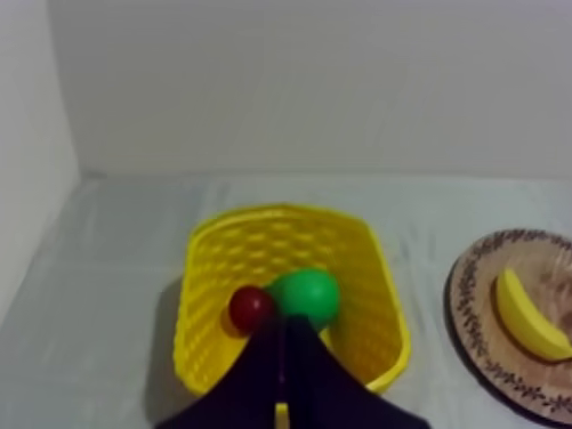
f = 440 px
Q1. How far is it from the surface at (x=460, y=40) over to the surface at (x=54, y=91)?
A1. Approximately 65.7 cm.

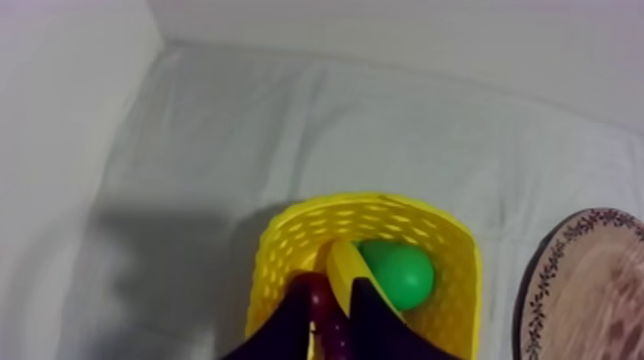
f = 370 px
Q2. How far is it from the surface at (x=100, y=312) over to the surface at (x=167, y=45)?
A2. Approximately 41.6 cm.

